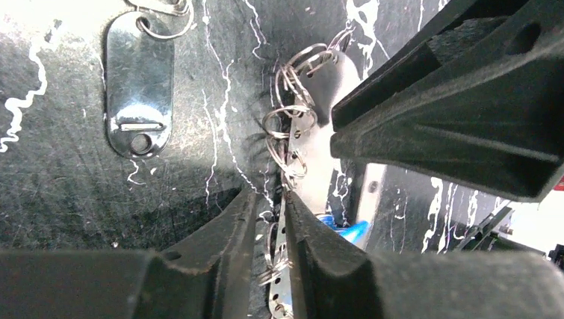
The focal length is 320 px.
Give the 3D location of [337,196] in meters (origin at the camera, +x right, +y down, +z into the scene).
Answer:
(0.033, 0.022, 0.197)

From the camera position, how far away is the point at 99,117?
10.2 cm

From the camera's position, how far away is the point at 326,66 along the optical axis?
16.5 cm

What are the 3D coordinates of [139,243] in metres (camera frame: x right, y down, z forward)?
(-0.054, 0.032, 0.120)

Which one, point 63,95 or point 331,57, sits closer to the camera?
point 63,95

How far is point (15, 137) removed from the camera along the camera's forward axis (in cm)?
8.9

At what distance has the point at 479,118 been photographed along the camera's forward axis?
0.379 ft

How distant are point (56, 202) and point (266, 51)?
0.097 meters

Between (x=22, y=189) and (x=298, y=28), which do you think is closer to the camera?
(x=22, y=189)

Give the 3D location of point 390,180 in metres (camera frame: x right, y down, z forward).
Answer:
(0.078, 0.015, 0.236)

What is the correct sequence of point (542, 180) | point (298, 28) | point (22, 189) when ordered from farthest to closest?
1. point (298, 28)
2. point (542, 180)
3. point (22, 189)

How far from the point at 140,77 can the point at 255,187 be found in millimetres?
71

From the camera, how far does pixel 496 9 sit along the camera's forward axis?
11.1 centimetres

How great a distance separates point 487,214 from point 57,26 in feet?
1.597

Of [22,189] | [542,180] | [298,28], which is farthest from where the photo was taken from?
[298,28]

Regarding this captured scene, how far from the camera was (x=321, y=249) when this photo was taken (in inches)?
3.16

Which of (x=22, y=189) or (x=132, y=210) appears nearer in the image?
(x=22, y=189)

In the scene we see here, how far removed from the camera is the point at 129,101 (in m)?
0.105

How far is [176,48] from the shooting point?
4.49 inches

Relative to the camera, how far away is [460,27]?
0.117 meters

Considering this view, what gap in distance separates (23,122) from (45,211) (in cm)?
2.8

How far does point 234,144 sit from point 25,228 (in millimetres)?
78

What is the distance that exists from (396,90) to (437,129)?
26 mm
